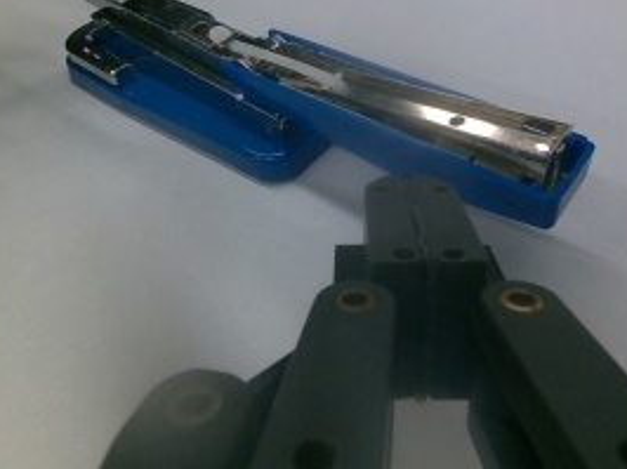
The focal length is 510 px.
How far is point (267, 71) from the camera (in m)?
0.162
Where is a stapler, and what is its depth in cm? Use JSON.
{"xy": [262, 97], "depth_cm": 16.5}
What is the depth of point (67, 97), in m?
0.218
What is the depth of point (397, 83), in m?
0.147
